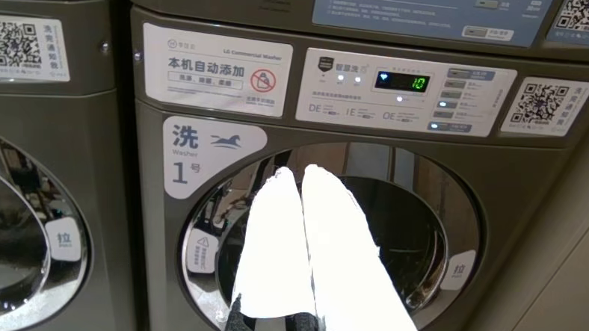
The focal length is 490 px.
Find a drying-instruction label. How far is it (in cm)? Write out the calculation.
Location: (209, 70)
Endpoints: (144, 61), (287, 82)
Size in the image = √((287 − 144)² + (82 − 61)²) = 145 px
Real size ≈ 18.8 cm
Distance from the camera = focal length × real size / size in the image = 490 × 18.8 / 145 = 63.5 cm
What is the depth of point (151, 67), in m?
0.640
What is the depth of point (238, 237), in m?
0.819
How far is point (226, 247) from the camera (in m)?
0.843
